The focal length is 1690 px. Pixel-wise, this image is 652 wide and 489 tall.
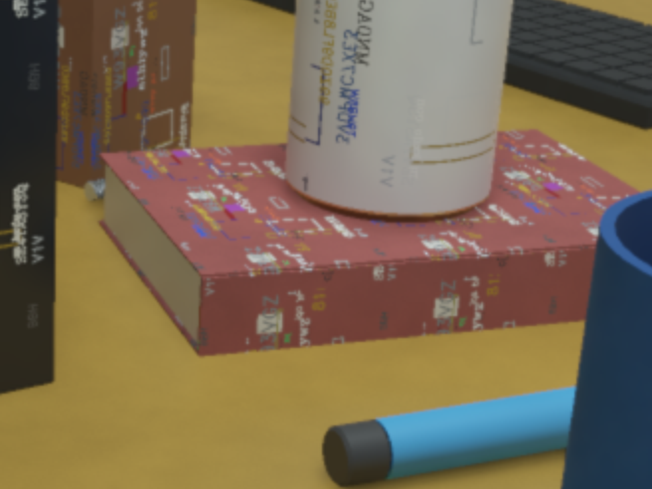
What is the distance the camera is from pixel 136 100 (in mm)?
696

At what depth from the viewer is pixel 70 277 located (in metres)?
0.596

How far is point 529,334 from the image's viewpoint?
1.895ft

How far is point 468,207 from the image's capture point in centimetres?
59.6

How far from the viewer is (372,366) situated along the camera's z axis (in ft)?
1.784

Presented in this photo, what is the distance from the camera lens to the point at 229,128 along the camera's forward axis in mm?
780

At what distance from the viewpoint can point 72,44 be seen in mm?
668

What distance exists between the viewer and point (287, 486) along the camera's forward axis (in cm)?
46.5

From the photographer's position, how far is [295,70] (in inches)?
23.42
